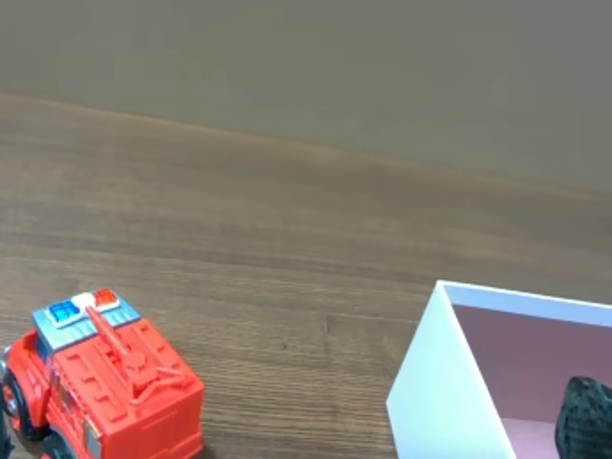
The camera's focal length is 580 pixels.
[request] Would the gripper still be short of the red toy truck after advancing 5cm in the direction it points? Answer yes or no.
[reply] Yes.
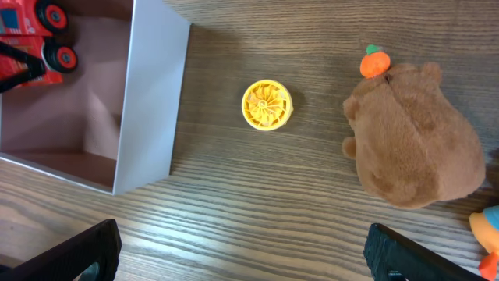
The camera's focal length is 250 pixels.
[request] Would the gripper still be short of the brown plush toy after advancing 13cm in the direction it points? Answer yes or no.
[reply] No.
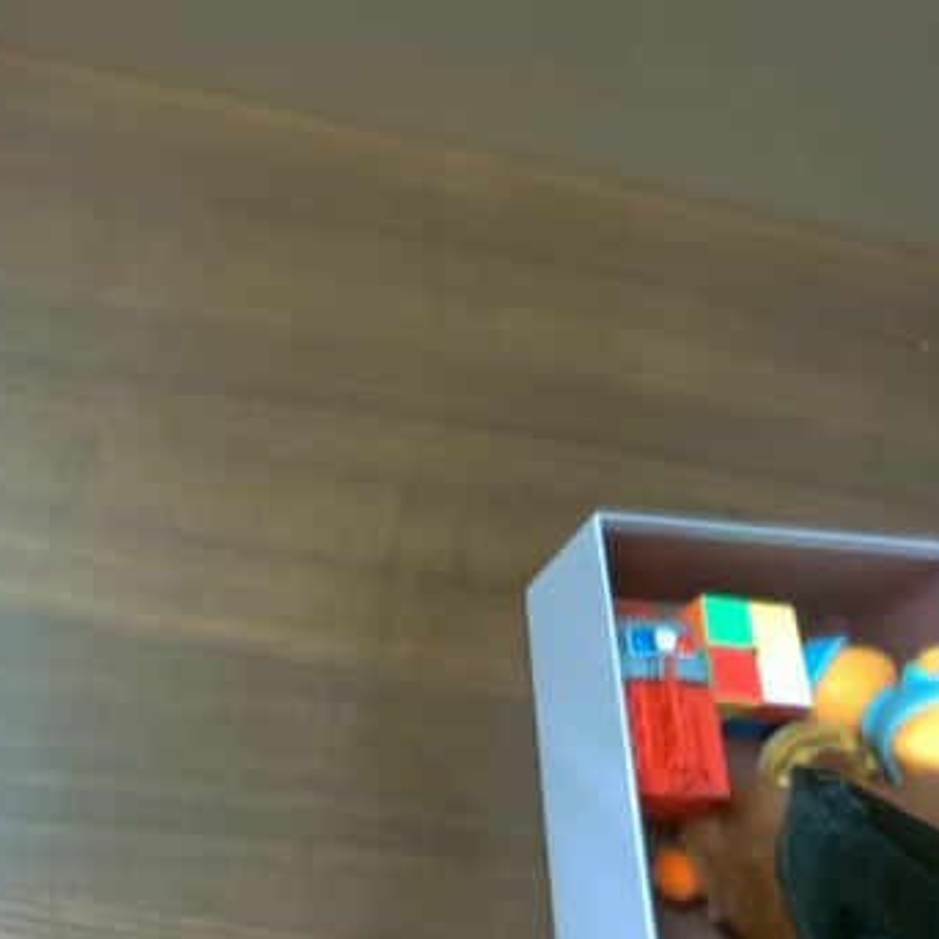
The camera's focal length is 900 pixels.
[request] Would the gripper still be short of the yellow duck after advancing 10cm in the direction it points? Answer yes or no.
[reply] Yes.
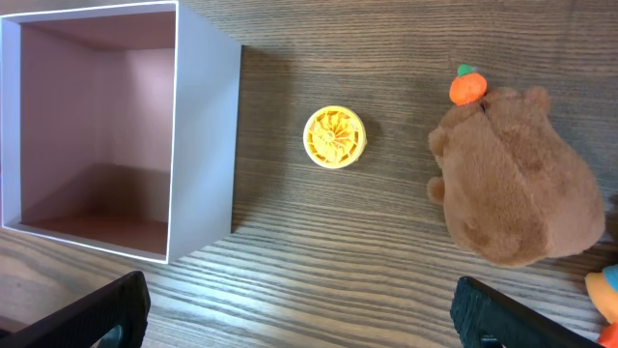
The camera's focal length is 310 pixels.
[request] Would the gripper still be short of the brown plush toy after advancing 10cm in the direction it points? Answer yes or no.
[reply] No.
